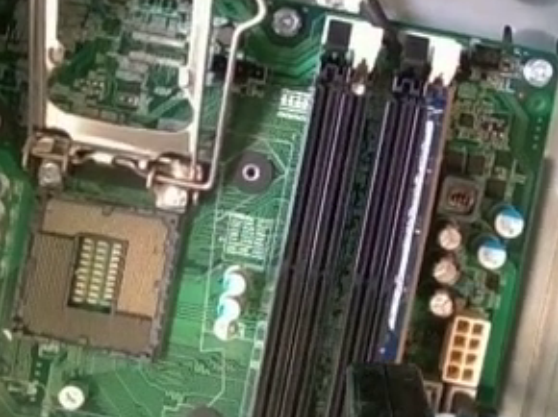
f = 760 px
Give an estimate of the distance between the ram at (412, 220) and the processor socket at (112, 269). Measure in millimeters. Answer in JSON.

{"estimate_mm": 88}

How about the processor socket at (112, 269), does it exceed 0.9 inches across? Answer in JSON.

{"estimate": true}

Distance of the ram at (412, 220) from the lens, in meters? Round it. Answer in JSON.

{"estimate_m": 0.19}

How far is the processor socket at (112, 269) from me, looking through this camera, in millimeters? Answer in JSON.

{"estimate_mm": 215}

